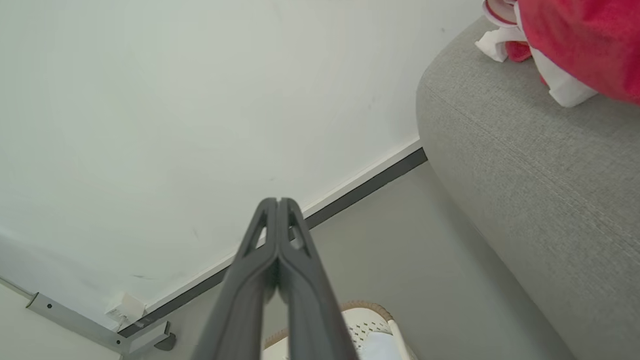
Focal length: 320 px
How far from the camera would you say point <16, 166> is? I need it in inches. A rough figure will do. 27 in.
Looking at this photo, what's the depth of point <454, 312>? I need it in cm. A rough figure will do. Somewhere near 54 cm.
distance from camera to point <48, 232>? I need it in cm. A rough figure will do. Looks like 79 cm.
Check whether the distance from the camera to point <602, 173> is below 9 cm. no
